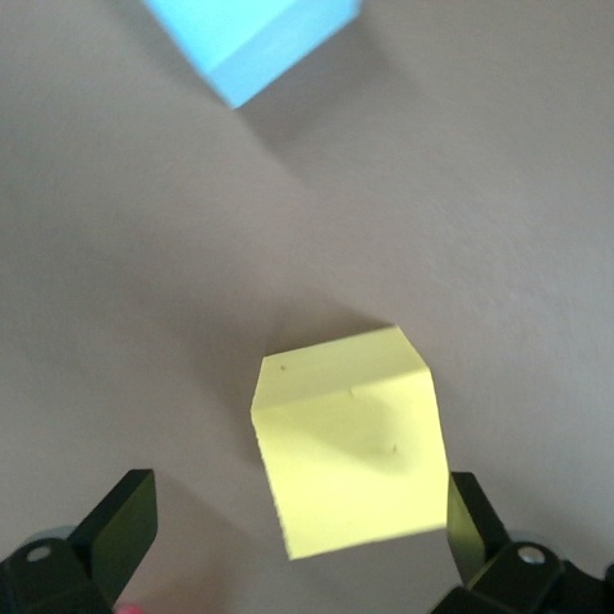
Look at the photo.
If the jaws kept going straight ahead, would they pass within 0.7 inches of the yellow block at pixel <344, 409>? Reply YES or NO.

NO

lateral/vertical alignment correction for the light blue block at pixel <242, 44>
No need to be exact.

1 inch left / 6 inches up

